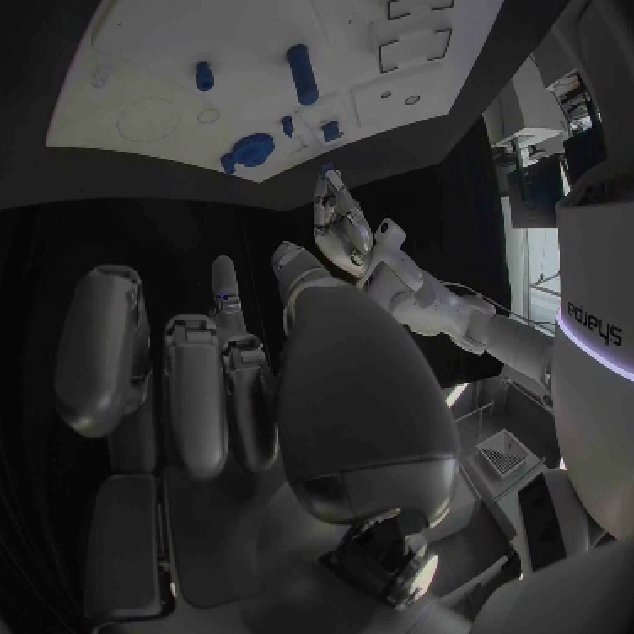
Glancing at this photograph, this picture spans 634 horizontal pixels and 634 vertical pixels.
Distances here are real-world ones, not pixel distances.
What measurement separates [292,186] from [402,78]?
0.41 metres

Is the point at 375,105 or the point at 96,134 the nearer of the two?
the point at 96,134

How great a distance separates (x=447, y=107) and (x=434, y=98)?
0.06 metres

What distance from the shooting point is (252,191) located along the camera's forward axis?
49.7cm

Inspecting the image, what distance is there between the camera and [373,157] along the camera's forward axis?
492 mm

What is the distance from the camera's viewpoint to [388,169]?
61.8cm

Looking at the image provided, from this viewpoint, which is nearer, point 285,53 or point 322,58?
point 285,53

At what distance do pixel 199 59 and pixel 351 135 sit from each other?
0.954 feet

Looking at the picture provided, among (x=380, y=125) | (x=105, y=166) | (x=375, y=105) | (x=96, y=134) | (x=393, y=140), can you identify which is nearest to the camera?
(x=96, y=134)

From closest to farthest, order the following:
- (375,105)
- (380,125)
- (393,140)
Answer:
(375,105), (380,125), (393,140)

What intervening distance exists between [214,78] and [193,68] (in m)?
0.02

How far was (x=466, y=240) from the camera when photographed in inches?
43.34

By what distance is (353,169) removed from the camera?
55.2cm

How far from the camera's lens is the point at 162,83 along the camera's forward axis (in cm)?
11.3

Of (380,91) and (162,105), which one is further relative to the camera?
(380,91)

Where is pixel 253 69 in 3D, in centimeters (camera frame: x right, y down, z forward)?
(-4.4, -15.8, 13.3)

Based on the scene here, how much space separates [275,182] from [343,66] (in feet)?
1.14

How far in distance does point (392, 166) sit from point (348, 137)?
322mm

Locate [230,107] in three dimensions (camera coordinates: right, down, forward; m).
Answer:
(-0.076, -0.159, 0.166)

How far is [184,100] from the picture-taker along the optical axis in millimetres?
144

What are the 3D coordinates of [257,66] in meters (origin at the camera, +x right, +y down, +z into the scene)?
(-0.040, -0.158, 0.131)

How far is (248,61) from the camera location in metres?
0.12

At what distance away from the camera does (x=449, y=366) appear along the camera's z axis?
1.29 m
